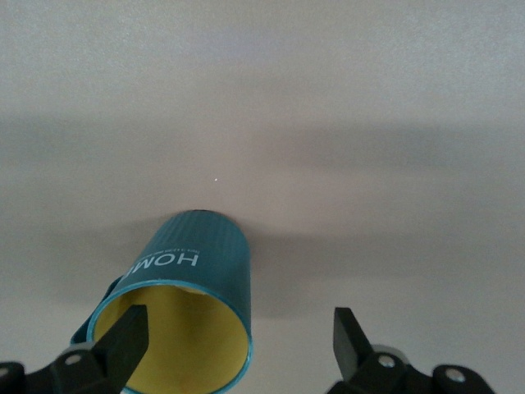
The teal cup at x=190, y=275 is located 3 cm from the end effector's fingertips.
